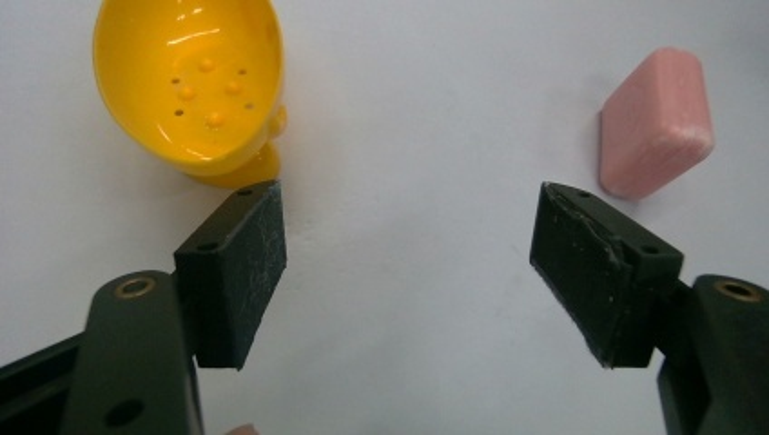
**Robot gripper fingers open to 1 inch: is the pink bar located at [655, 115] too wide to fit between them?**
Yes.

**Left or right: which way does the yellow bowl located at [187, 53] travel to reach the pink bar in this shot?**
Right.

